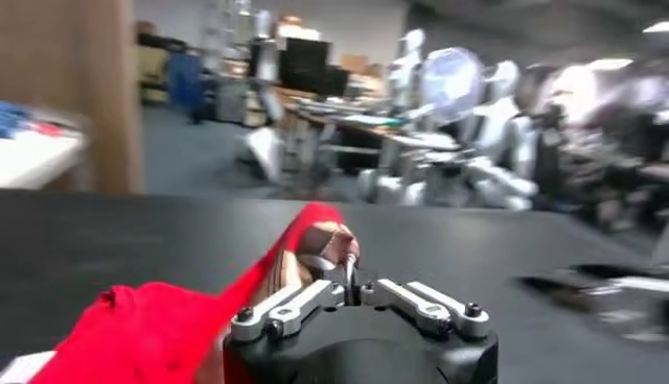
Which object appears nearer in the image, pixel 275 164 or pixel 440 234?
pixel 440 234

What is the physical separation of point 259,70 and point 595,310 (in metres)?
2.987

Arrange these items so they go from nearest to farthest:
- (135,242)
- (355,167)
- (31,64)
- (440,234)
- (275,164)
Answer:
(135,242) < (440,234) < (31,64) < (275,164) < (355,167)

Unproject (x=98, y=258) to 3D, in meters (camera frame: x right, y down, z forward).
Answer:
(-0.263, 0.073, 0.378)

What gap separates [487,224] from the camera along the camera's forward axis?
0.722m

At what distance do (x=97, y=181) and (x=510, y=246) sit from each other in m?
1.151

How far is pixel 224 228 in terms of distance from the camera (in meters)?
0.495

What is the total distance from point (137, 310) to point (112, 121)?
0.865m

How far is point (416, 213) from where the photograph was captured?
27.92 inches

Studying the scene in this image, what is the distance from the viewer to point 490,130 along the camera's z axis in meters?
2.009

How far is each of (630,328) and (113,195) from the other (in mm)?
760

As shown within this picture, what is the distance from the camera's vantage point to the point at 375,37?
5.664 meters

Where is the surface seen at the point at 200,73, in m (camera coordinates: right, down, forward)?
(-2.077, -1.835, 5.252)

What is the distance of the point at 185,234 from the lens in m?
0.461

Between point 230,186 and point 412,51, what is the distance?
193.2 cm

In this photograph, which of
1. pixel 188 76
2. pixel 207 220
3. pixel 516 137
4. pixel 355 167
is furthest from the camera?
pixel 188 76

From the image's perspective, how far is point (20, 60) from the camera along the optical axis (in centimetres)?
97.3

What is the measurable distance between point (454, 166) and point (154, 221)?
1549mm

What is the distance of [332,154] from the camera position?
4.239 metres

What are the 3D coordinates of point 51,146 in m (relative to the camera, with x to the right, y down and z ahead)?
(-0.617, -0.101, 0.738)

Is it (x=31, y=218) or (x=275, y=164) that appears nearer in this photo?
(x=31, y=218)

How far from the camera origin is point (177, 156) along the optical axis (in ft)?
11.501

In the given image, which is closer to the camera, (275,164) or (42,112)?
(42,112)
